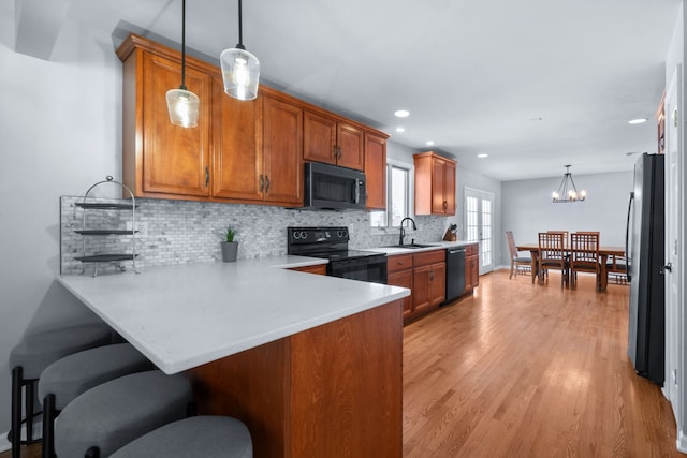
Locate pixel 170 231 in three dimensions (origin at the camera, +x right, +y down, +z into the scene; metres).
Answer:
(-1.23, 0.02, 2.37)

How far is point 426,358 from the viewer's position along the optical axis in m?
2.81

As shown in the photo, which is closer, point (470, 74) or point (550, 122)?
point (470, 74)

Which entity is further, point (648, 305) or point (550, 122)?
point (550, 122)

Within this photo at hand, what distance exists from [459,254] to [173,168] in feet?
13.1

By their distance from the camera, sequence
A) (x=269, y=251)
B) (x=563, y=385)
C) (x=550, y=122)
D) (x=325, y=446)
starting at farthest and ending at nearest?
(x=550, y=122) → (x=269, y=251) → (x=563, y=385) → (x=325, y=446)

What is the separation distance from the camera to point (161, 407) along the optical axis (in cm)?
106

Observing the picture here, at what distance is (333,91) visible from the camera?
3023mm

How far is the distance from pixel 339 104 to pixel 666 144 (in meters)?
2.54

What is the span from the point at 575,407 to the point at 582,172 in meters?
6.95

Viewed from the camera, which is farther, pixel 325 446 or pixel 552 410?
pixel 552 410

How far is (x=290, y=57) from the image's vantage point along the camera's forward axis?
94.1 inches

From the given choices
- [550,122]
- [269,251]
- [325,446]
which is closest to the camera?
[325,446]

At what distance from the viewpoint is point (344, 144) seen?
3.38 metres

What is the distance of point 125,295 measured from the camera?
4.44 feet

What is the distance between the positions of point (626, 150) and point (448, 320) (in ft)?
13.8

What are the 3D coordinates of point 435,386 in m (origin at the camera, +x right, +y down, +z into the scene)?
(0.64, 1.10, 2.33)

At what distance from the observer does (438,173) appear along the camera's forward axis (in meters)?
5.09

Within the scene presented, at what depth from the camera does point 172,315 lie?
1.02 metres

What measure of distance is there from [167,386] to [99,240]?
1.36 m

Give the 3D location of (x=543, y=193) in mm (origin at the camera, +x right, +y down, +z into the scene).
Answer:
(4920, -871, 8211)

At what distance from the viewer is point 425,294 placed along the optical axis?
4.09 m

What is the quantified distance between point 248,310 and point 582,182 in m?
9.01
